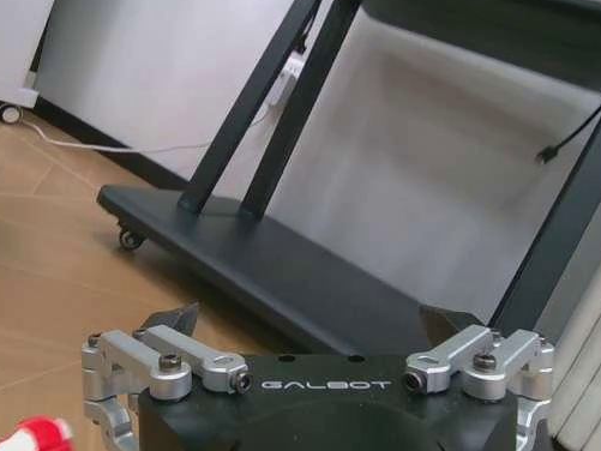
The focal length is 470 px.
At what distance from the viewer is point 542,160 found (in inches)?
29.17

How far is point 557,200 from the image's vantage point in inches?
24.63

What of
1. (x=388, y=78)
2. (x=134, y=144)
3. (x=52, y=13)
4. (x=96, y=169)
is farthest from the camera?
(x=52, y=13)

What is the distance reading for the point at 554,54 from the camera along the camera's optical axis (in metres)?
0.738

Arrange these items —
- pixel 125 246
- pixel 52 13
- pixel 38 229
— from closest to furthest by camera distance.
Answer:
pixel 38 229, pixel 125 246, pixel 52 13

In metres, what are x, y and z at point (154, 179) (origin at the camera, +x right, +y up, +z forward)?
(-0.386, 0.121, 1.219)

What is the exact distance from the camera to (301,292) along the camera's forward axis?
67.1 cm

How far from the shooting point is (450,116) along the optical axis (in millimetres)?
951

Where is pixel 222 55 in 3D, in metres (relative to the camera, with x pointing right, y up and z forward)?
(-0.195, 0.424, 1.149)

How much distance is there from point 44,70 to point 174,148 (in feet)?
1.827

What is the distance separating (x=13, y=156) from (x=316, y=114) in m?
0.648

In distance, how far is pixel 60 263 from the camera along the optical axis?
2.011ft

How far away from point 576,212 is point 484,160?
1.125 ft

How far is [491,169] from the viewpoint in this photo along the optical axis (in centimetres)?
92.5

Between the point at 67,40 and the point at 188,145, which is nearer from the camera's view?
the point at 188,145

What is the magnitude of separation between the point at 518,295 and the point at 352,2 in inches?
24.81

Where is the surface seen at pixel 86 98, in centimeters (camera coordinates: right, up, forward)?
(-61.9, 36.6, 132.0)

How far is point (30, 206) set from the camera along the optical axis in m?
0.742

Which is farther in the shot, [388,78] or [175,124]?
[175,124]

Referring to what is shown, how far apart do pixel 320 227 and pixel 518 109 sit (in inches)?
18.32

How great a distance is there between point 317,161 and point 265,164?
145mm

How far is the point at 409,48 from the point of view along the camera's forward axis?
979 mm

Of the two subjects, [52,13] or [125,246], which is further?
[52,13]
